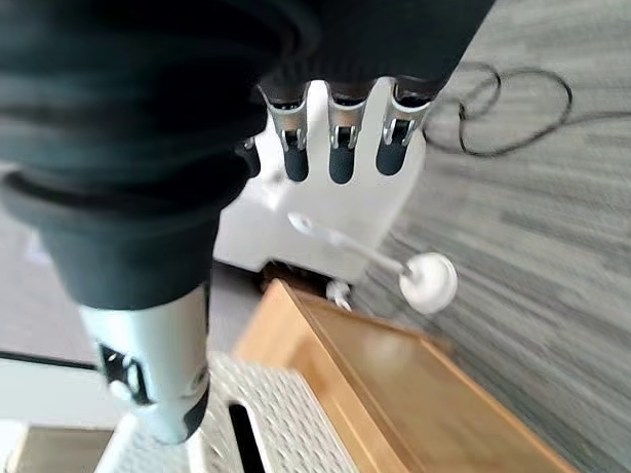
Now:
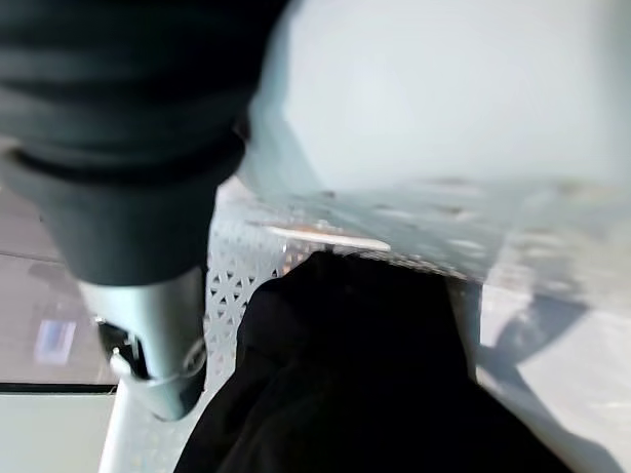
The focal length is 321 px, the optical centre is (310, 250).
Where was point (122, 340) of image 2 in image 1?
on the gripper
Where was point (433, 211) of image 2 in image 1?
out of view
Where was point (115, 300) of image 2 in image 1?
on the gripper
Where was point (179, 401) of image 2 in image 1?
on the gripper
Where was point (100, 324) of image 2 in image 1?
on the gripper
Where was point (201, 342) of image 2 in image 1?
on the gripper
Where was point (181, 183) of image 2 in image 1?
on the gripper
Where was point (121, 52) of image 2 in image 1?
on the gripper
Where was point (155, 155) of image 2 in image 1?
on the gripper
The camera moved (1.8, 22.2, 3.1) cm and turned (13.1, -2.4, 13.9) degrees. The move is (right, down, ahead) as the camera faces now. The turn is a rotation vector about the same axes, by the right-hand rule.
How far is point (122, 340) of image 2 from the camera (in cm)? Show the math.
Same point in image 1: it moves with the camera, so can't triangulate
Estimated depth ≈ 8.2 cm
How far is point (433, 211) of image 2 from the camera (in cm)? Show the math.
Same point in image 1: out of view, so can't triangulate
Estimated depth ≈ 6.9 cm
